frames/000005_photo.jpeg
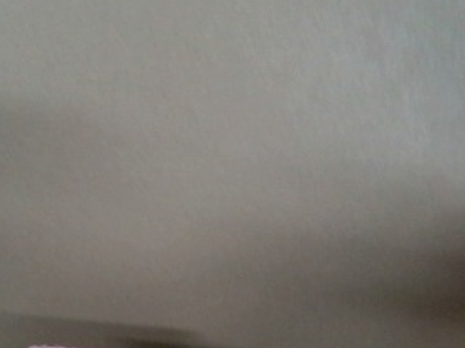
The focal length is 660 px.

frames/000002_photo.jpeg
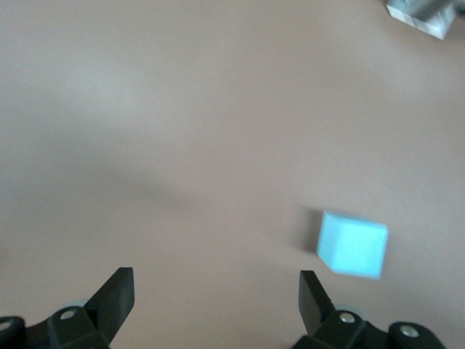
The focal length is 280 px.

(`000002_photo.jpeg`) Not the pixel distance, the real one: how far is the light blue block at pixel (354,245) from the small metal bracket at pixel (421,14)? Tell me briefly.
approx 31 cm

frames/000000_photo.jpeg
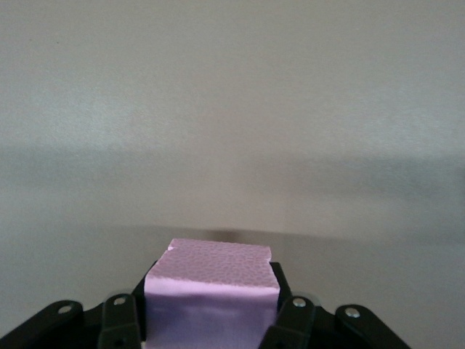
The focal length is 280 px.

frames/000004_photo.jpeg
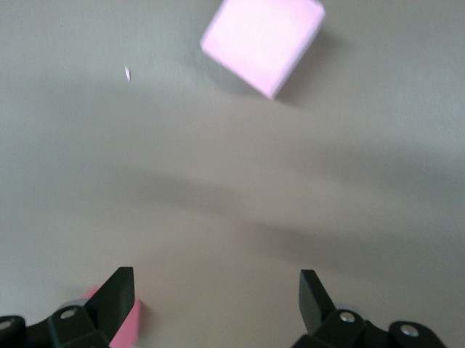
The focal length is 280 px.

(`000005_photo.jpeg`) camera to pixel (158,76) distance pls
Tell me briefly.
The depth is 19 cm.

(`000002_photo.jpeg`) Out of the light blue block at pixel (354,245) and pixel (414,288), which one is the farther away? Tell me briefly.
Pixel (414,288) is further.

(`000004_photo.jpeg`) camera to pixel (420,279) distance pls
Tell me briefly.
It's about 27 cm away.

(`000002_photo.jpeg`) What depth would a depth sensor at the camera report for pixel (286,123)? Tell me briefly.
It's roughly 39 cm from the lens.

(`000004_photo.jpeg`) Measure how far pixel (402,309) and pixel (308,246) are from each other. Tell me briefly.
About 11 cm apart.

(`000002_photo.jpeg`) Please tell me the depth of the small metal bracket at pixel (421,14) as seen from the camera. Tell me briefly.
It's about 37 cm away.

